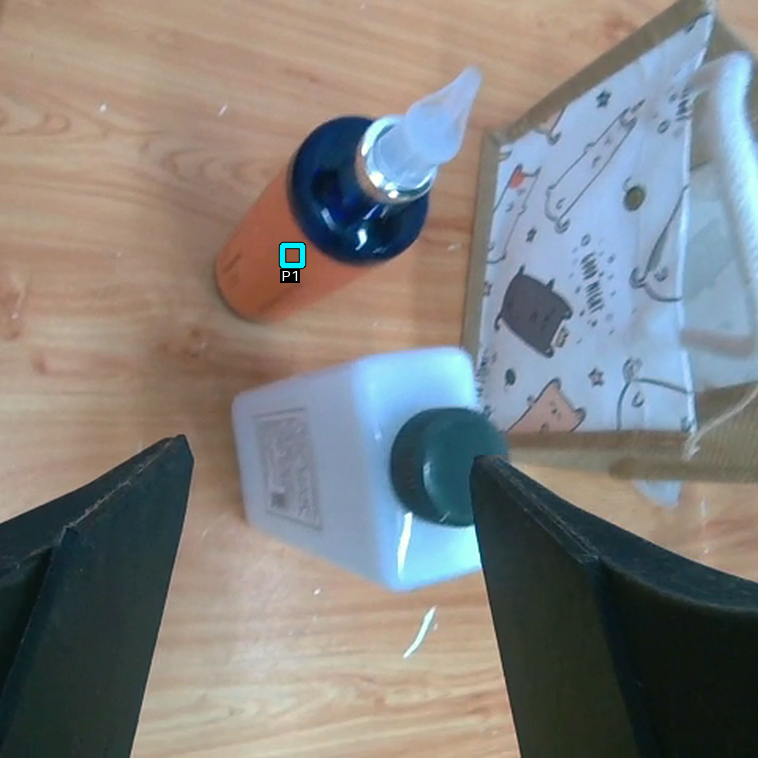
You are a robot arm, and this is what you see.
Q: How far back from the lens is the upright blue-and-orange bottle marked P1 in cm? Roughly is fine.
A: 24 cm
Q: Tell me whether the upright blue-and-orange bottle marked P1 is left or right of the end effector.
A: Left
